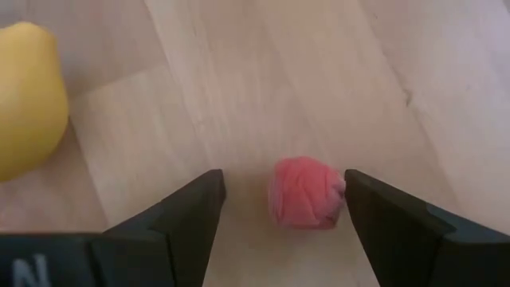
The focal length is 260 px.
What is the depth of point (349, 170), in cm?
11.0
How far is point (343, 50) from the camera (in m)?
0.128
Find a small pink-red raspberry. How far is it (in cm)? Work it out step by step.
Pixel: (307, 192)
Endpoints: (268, 190), (344, 195)
Size in pixels = sqrt((344 - 268)**2 + (195 - 190)**2) = 76 px
True size ~ 3.0 cm
Distance from the camera = focal length * true size / size in pixels = 260 * 3.0 / 76 = 10.3 cm
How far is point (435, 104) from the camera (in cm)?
12.8
